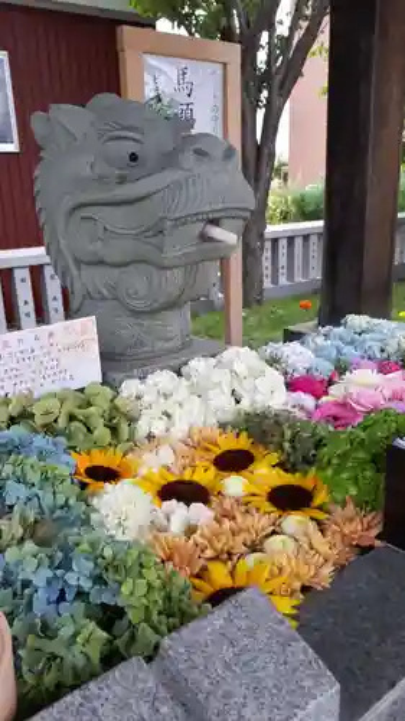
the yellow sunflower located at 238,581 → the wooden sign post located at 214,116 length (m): 1.45
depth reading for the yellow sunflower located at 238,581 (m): 1.29
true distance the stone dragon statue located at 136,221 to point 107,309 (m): 0.19
